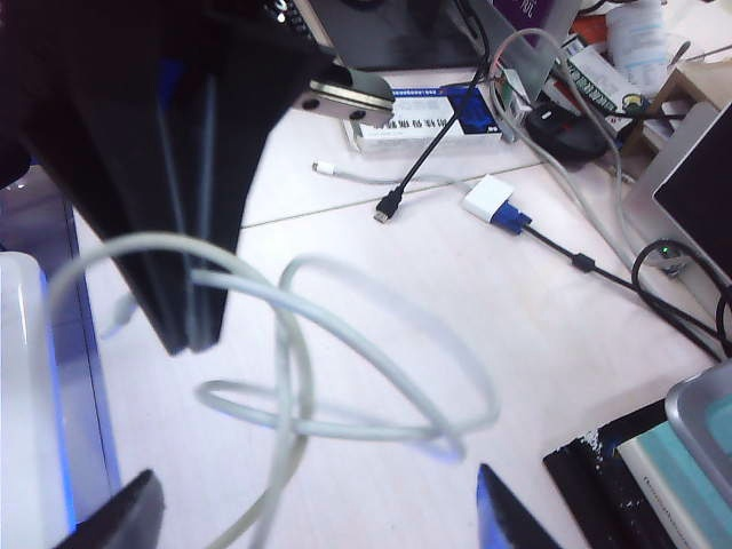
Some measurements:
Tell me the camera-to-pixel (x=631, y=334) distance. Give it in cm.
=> 54.6 cm.
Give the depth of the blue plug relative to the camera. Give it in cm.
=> 61.3 cm.
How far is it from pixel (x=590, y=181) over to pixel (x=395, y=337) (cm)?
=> 36.4 cm.
